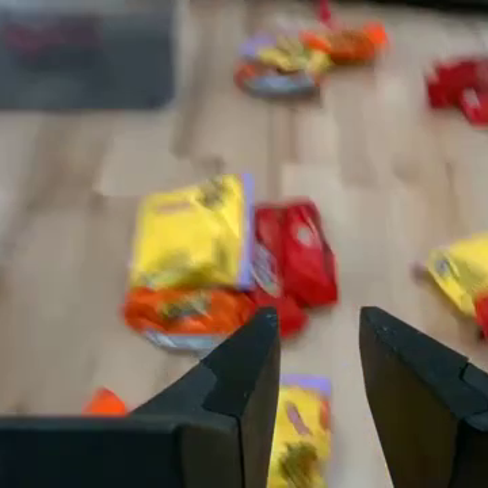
Suppose the camera faces due south. Is the yellow pack at (193, 228) on the east or west side of the yellow candy packet at (480, 266)?
east
Holding the gripper still, which way must the yellow candy packet at (480, 266) be shifted, right or left as the camera sees it, to end up at the gripper?
left
